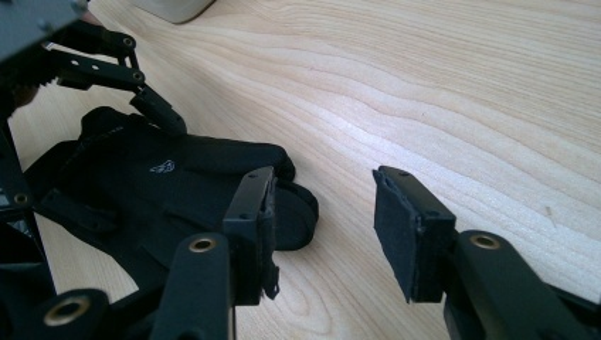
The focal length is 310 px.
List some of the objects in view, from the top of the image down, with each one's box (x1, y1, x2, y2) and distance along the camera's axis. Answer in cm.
beige object: [10, 0, 601, 340], 16.4 cm
black glove: [26, 108, 318, 288], 20.5 cm

